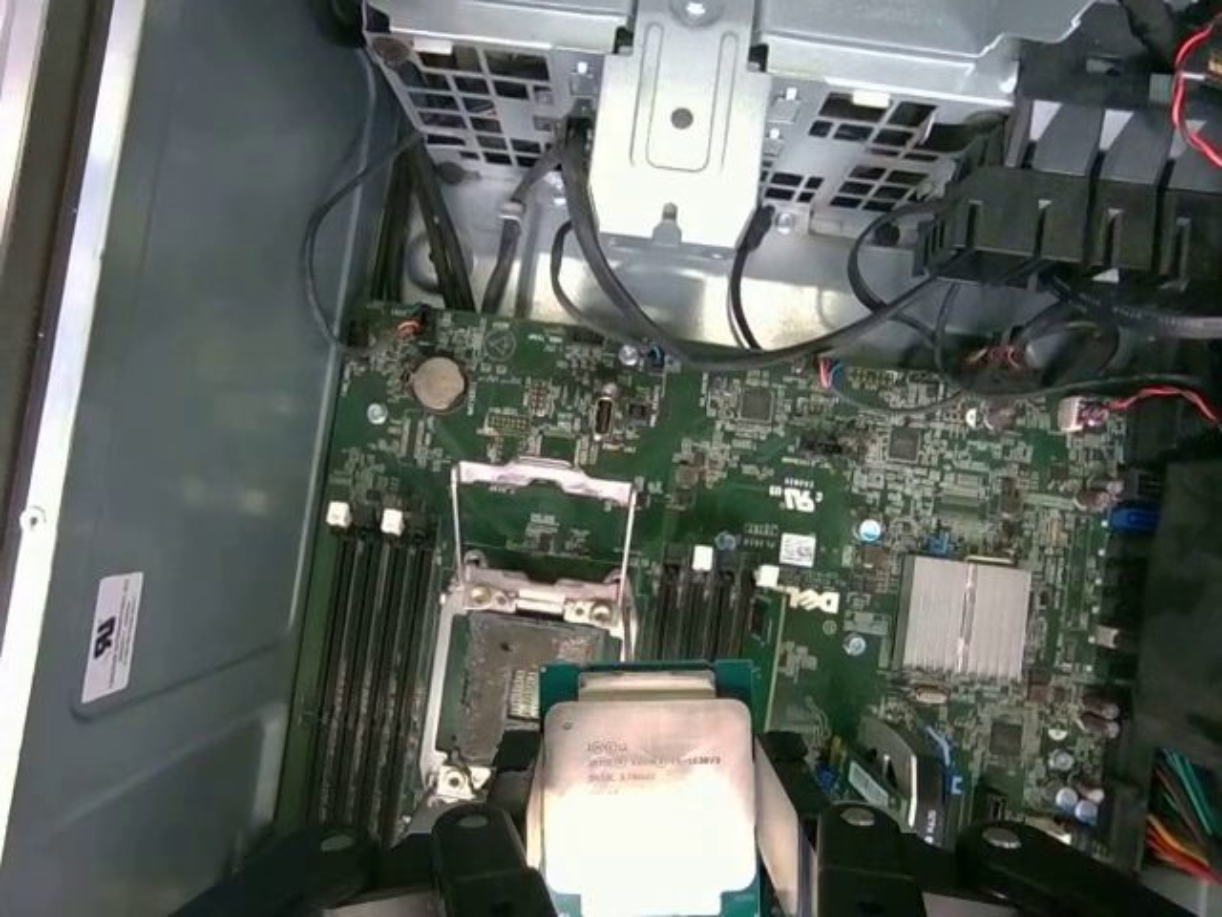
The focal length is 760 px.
Where in 3D space is the silver heatsink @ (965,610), relative to the camera? Use the camera axes x right, y down, z forward and give the answer in cm.
[13.2, 5.3, 27.8]
